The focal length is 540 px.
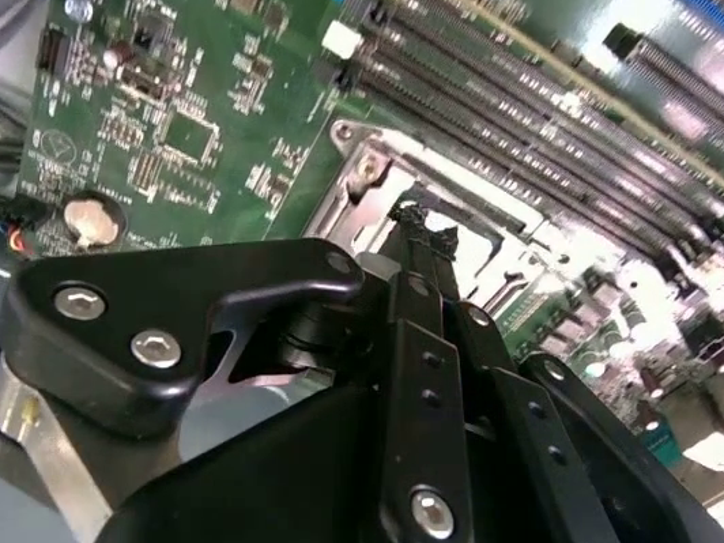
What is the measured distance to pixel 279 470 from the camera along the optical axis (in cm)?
6.7

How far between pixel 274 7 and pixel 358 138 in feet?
0.15

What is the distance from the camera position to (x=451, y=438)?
0.247 feet

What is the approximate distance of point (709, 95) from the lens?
0.15 metres

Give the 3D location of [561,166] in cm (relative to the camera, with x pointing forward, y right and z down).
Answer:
(18.0, 6.7, -3.5)

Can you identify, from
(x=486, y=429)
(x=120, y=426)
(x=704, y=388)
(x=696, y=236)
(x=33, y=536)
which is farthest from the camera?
(x=704, y=388)

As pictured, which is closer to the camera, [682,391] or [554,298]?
[554,298]

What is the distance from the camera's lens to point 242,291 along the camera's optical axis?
0.09 meters

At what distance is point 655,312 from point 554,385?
0.425ft

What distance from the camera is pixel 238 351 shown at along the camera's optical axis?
99mm

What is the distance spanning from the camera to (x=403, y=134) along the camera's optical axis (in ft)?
0.59

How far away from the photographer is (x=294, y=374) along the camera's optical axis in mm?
109

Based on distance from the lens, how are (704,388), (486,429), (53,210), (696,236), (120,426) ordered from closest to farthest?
(120,426) → (486,429) → (696,236) → (53,210) → (704,388)

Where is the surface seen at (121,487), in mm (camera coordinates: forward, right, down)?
(64, -29, 26)

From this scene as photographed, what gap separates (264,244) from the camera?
0.353 feet

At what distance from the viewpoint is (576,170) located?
18.0cm

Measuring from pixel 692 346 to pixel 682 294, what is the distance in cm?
4.2

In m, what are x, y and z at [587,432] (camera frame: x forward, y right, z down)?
(0.102, 0.043, 0.031)

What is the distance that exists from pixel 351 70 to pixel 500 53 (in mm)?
44

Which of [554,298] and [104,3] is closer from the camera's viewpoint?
[104,3]

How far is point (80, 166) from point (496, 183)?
0.487ft

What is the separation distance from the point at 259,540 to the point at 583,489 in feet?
0.15

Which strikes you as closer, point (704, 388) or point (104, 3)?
point (104, 3)
